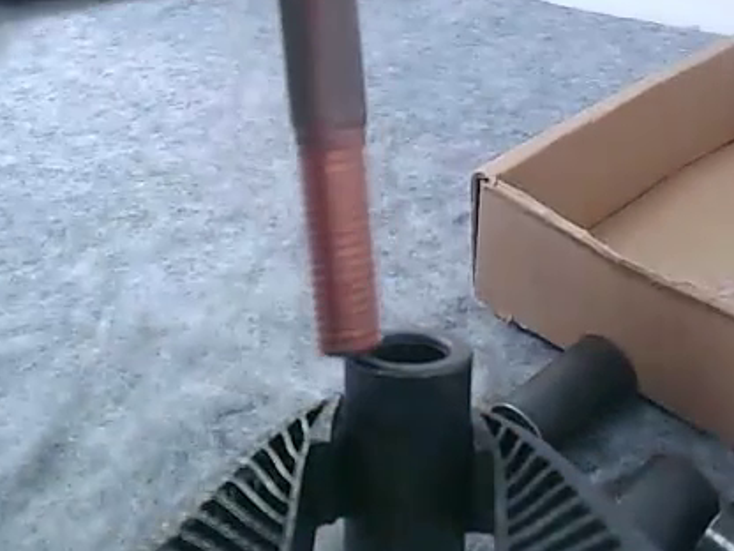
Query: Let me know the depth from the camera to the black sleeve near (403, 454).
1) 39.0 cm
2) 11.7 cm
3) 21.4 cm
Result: 2
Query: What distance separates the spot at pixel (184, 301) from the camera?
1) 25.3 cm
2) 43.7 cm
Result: 1
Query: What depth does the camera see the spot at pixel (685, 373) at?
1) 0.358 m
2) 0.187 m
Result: 2
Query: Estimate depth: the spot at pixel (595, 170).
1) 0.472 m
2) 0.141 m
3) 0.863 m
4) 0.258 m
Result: 4
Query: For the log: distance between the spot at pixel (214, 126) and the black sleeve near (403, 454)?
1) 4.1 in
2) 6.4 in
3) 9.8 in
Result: 3
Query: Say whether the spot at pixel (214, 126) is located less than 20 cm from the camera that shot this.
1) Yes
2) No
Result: 2
